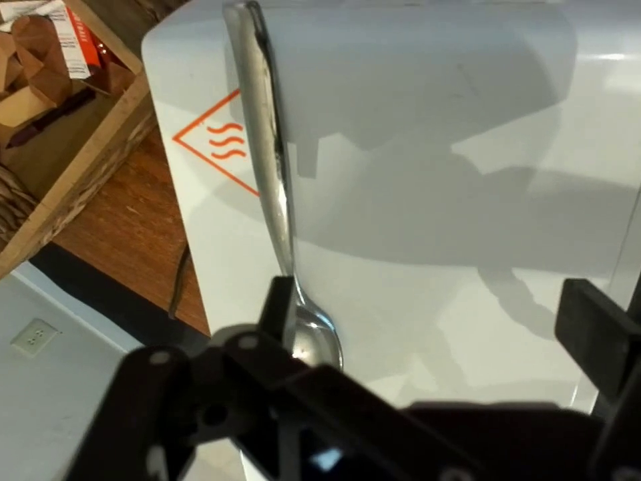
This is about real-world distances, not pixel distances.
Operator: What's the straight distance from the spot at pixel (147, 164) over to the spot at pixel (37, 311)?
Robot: The actual distance between the spot at pixel (147, 164) and the spot at pixel (37, 311) is close to 153.0 cm.
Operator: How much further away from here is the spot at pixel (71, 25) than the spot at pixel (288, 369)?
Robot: The spot at pixel (71, 25) is farther from the camera than the spot at pixel (288, 369) by 30.1 cm.
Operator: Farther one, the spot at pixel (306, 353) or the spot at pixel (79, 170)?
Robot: Of the spot at pixel (306, 353) and the spot at pixel (79, 170), the more remote from the camera is the spot at pixel (79, 170).
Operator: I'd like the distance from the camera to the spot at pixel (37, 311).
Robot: The spot at pixel (37, 311) has a depth from the camera of 173.8 cm.
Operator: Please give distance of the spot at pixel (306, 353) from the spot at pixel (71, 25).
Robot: The straight-line distance between the spot at pixel (306, 353) and the spot at pixel (71, 25) is 33.8 cm.
